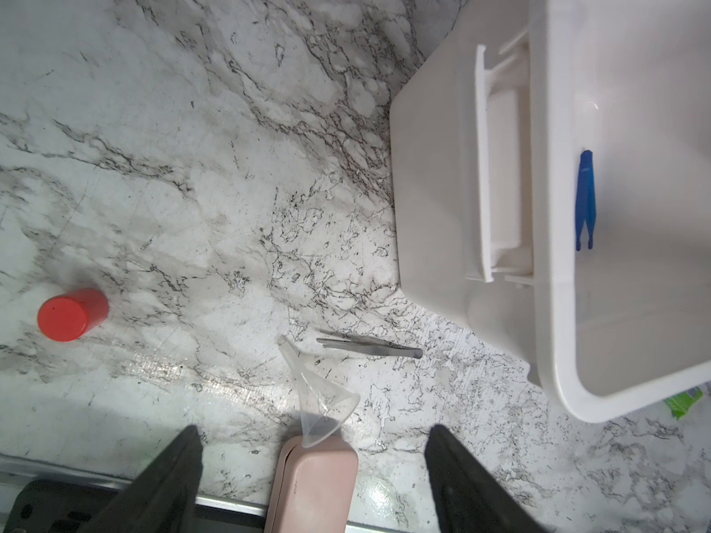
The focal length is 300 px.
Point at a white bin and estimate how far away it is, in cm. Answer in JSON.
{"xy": [547, 80], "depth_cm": 11.9}
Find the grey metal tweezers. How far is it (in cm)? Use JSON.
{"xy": [372, 348], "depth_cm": 29.2}
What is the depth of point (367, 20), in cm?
27.2
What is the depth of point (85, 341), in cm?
23.3
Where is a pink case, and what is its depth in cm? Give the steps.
Position in the image: (316, 472)
Edge pixels: (274, 479), (352, 495)
Span in the image = √((352 − 274)² + (495 − 479)²) = 80 px
Physical span ≈ 7.3 cm
Depth = focal length × physical span ÷ span in the image = 300 × 7.3 ÷ 80 = 27.4 cm
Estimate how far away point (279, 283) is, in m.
0.271
